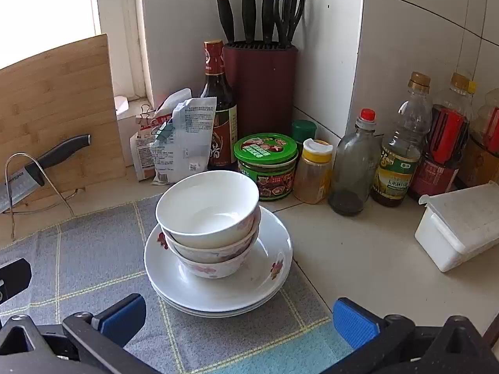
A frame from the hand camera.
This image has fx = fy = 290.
Point to the yellow-capped spice jar, then give the depth in cm. Format: JSON
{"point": [315, 170], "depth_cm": 43.9}
Where in the image can you see a green-lidded jar? Format: JSON
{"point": [266, 151]}
Can you see the white lidded plastic box? Format: JSON
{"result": true}
Where in the image can you see a tall dark sauce bottle? Format: JSON
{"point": [222, 100]}
